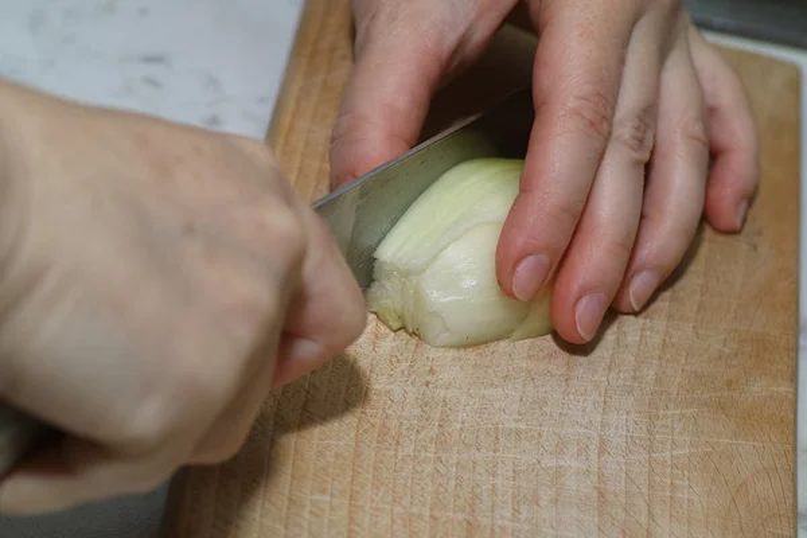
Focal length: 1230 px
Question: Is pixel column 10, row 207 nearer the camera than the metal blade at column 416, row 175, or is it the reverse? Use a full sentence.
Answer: Pixel column 10, row 207 and the metal blade at column 416, row 175 differ in depth, and the closer of them is pixel column 10, row 207.

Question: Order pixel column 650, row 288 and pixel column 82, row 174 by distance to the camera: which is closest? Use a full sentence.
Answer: When pixel column 650, row 288 and pixel column 82, row 174 are compared by distance to the camera, the closer is pixel column 82, row 174.

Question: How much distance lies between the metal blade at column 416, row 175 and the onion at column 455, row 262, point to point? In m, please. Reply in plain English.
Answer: Straight-line distance, the metal blade at column 416, row 175 to the onion at column 455, row 262: 0.027 m.

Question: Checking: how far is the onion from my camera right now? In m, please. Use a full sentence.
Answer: The camera sees the onion at a depth of 0.338 m.

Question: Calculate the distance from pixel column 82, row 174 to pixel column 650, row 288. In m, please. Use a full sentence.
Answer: The distance from pixel column 82, row 174 to pixel column 650, row 288 is 0.183 m.

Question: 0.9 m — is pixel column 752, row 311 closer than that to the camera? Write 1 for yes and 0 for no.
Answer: 1

